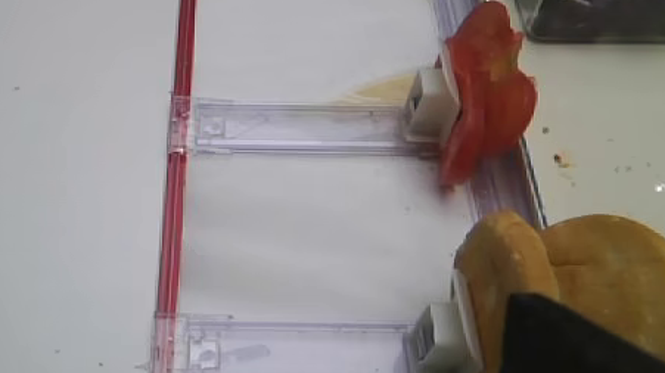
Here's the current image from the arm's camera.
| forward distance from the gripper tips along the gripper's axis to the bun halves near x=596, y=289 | 15.0 centimetres |
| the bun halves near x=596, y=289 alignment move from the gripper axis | right: 14.7 centimetres / down: 7.6 centimetres |
